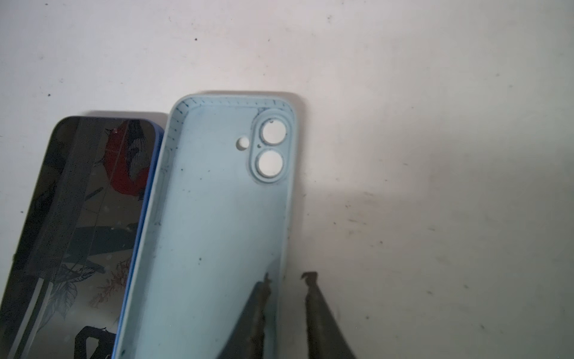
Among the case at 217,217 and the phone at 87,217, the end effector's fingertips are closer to the case.
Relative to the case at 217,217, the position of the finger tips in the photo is lower.
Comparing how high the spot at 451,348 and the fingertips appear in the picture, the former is lower.
